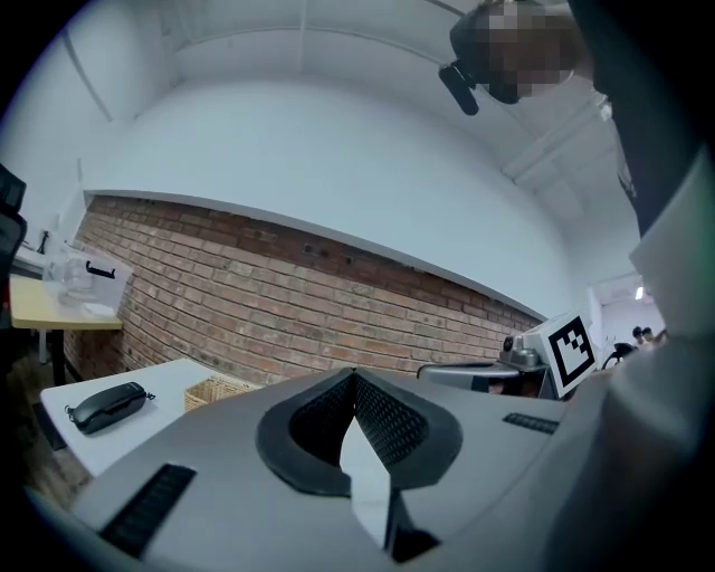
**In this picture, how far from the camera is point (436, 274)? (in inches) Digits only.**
31.4

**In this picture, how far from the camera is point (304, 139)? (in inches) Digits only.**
27.2

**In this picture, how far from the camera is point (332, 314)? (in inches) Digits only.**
28.1

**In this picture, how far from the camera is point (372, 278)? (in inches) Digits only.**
30.9

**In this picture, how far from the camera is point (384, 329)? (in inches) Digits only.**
29.6

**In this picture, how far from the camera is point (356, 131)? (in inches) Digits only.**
30.7

